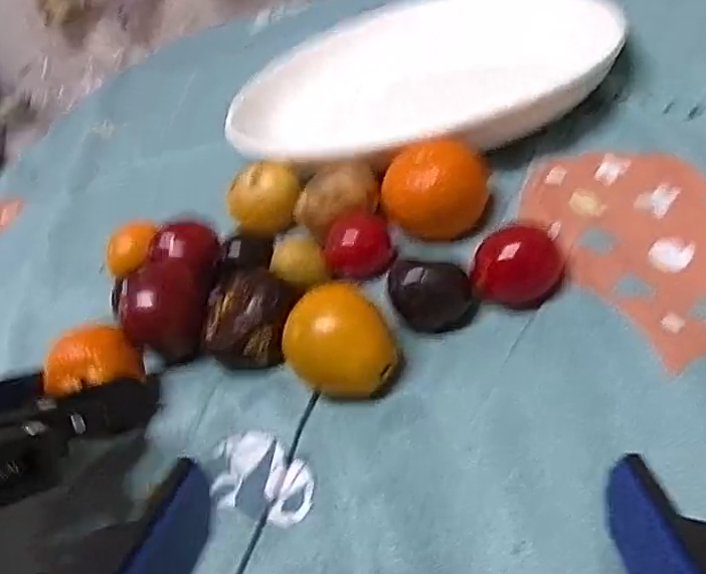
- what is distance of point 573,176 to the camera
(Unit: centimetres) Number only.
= 26.5
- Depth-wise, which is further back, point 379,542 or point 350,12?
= point 350,12
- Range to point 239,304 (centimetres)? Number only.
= 23.9
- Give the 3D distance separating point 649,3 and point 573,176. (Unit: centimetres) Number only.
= 24.6
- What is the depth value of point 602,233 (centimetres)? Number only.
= 22.9
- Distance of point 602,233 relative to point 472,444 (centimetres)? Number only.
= 10.6
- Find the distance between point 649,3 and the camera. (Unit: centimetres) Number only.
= 39.7
